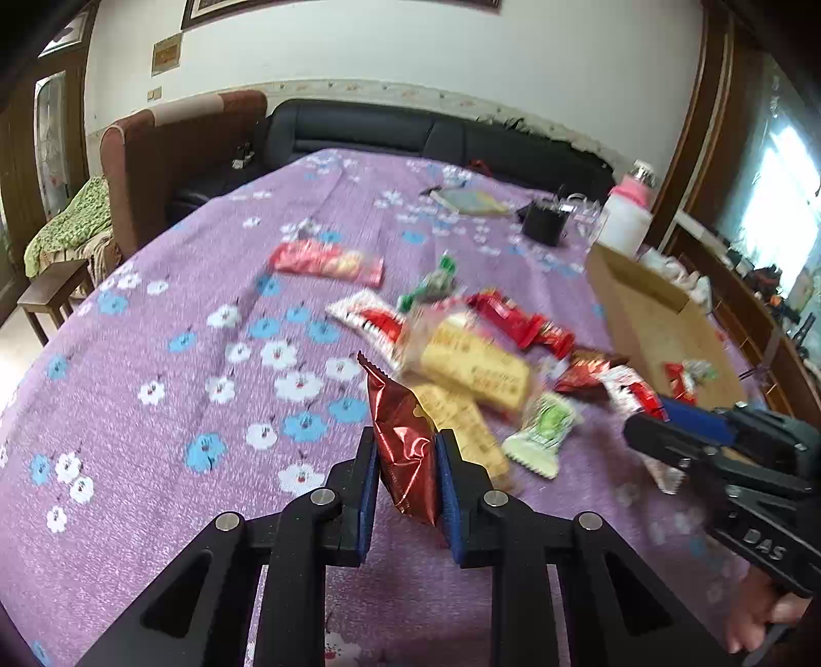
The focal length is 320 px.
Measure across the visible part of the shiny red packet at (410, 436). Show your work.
Actual span ≈ 2.2 cm
Endpoints: (377, 443), (436, 432)
Apparent span = √((436 - 377)² + (443 - 432)²) = 60 px
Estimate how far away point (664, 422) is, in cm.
10.4
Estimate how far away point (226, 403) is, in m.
0.155
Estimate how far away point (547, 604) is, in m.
0.042
